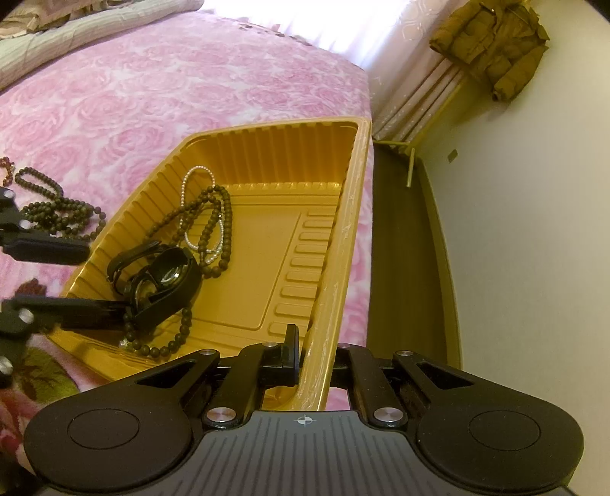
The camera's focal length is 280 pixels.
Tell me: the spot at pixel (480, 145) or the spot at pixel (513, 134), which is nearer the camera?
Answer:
The spot at pixel (513, 134) is closer.
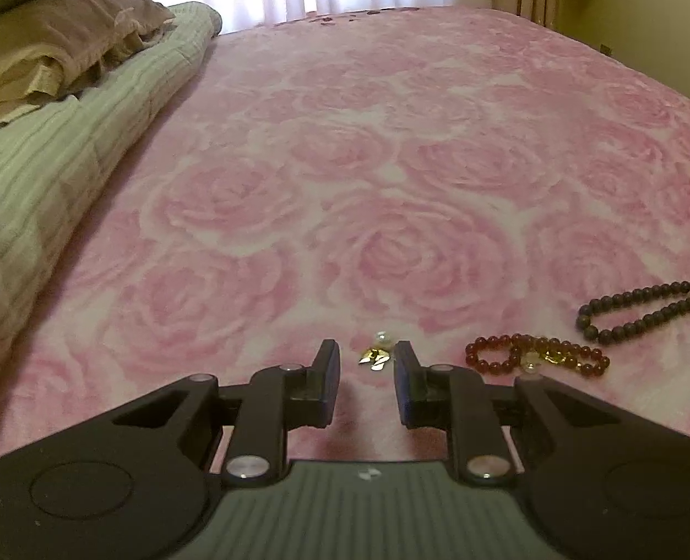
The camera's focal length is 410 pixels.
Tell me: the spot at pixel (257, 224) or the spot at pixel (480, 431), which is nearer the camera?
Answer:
The spot at pixel (480, 431) is closer.
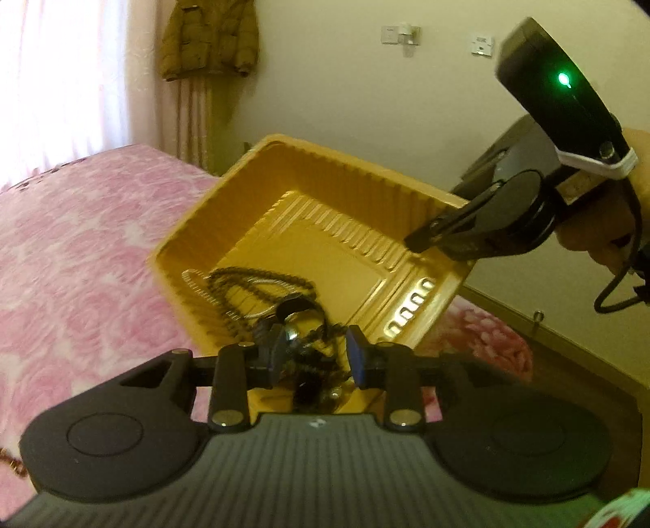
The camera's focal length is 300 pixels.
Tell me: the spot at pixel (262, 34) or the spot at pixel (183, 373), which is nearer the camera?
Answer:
The spot at pixel (183, 373) is closer.
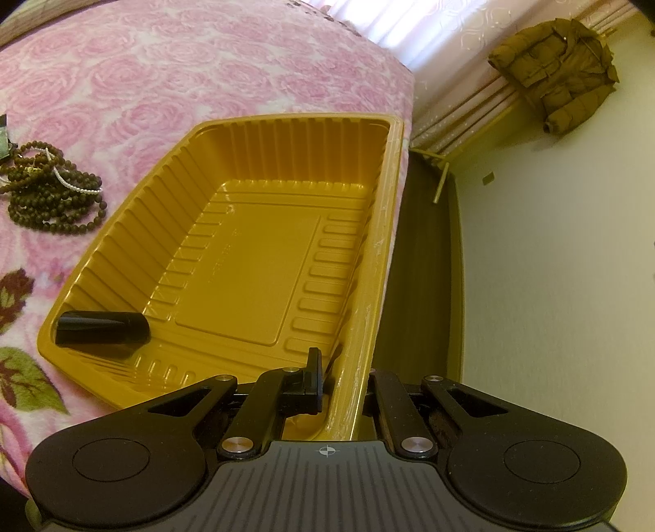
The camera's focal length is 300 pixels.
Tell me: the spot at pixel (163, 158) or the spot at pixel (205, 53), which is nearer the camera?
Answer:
The spot at pixel (163, 158) is closer.
